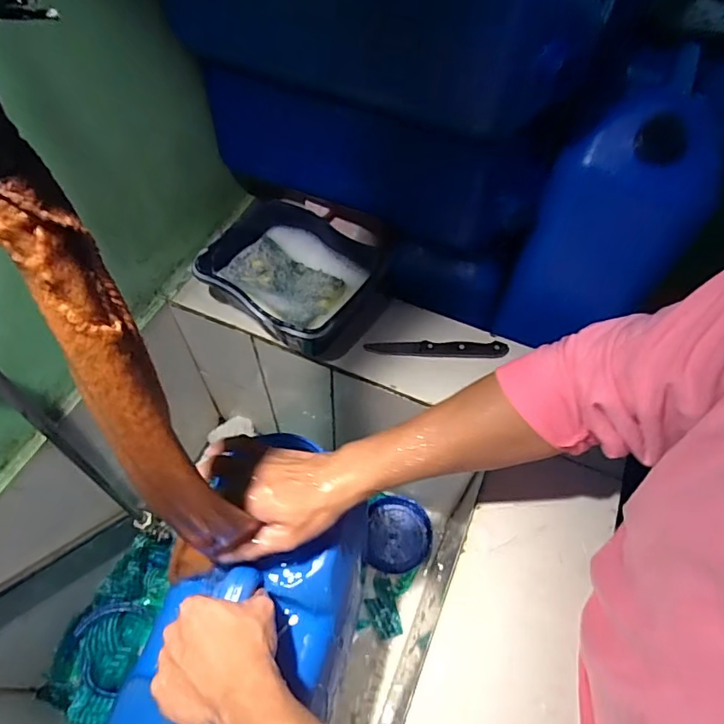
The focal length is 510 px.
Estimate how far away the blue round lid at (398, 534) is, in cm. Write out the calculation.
Endpoints: (397, 495), (397, 575)
Actual span ≈ 13.6 cm
Span in pixels = 575 - 495 = 80 px
Distance = focal length · actual span / span in pixels = 510 · 13.6 / 80 = 86.7 cm
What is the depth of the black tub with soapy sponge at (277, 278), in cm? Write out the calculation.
Endpoints: (229, 226), (369, 327)
Actual span ≈ 22.4 cm
Span in pixels = √((369 - 229)² + (327 - 226)²) = 173 px
Distance = focal length · actual span / span in pixels = 510 · 22.4 / 173 = 66.0 cm
